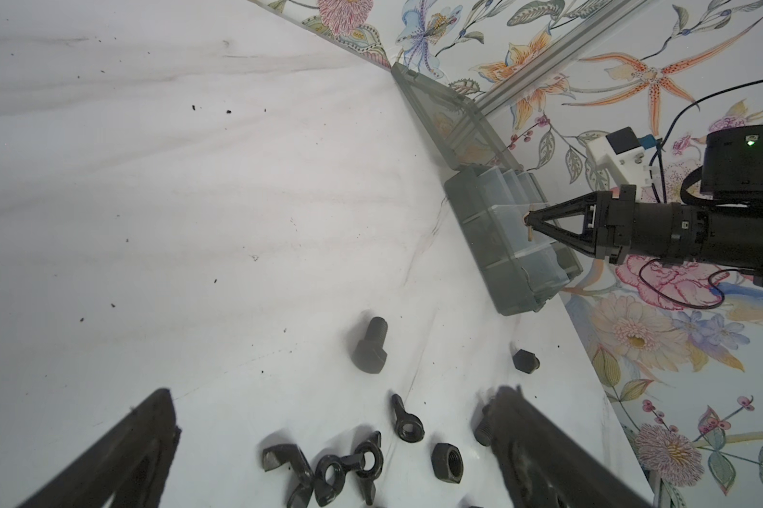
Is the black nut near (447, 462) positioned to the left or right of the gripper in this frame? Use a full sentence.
To reach the black nut near (447, 462), the hand has to go right.
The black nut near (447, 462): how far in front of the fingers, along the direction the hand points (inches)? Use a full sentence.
The along-axis distance from the fingertips to the black nut near (447, 462) works out to 3.4 in.
